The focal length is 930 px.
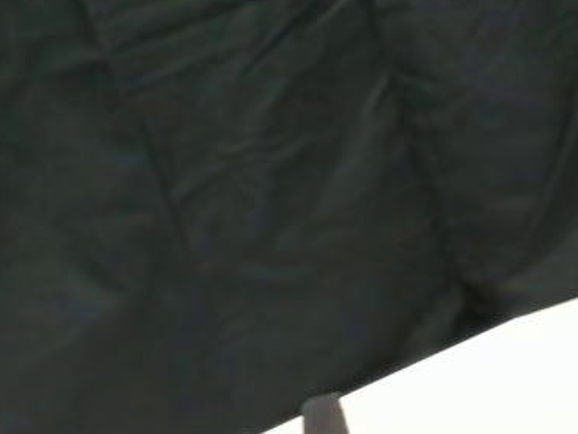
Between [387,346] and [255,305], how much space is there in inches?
4.13

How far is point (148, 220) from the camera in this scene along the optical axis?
560 millimetres

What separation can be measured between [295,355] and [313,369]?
1.7cm

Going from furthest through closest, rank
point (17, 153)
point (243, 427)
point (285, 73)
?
point (243, 427), point (285, 73), point (17, 153)

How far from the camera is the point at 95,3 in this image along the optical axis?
0.524m

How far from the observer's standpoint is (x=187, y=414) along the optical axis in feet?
1.957

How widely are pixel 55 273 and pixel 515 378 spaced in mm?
281

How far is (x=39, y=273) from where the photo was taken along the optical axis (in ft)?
1.805

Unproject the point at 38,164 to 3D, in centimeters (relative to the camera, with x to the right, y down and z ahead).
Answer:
(-14.3, -3.0, 53.6)

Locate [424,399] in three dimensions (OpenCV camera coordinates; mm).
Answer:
(85, 113, 582)

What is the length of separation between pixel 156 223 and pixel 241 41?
0.120 metres

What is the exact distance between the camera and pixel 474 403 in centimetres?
55.0

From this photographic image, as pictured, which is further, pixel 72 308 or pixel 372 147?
pixel 372 147

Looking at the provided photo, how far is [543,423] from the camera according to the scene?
19.59 inches

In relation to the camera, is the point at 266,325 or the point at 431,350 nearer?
the point at 266,325

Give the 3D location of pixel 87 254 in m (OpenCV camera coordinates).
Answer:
(-0.119, 0.022, 0.556)

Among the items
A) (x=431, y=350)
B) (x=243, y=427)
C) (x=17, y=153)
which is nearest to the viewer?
(x=17, y=153)

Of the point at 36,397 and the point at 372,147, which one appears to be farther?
the point at 372,147

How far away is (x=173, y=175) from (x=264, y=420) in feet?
0.581

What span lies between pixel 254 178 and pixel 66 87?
0.124 metres

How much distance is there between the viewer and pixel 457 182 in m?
0.629

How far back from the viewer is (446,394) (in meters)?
0.574

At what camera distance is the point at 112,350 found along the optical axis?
573 millimetres
